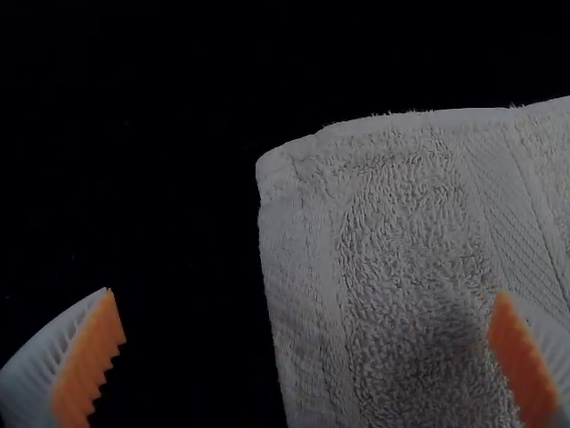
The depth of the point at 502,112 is 6 in.
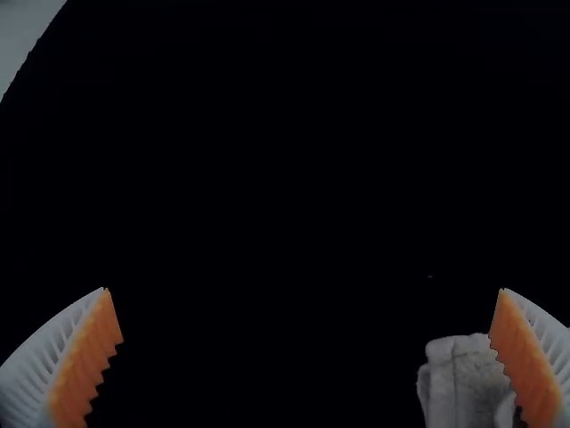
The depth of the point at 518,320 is 4 in.
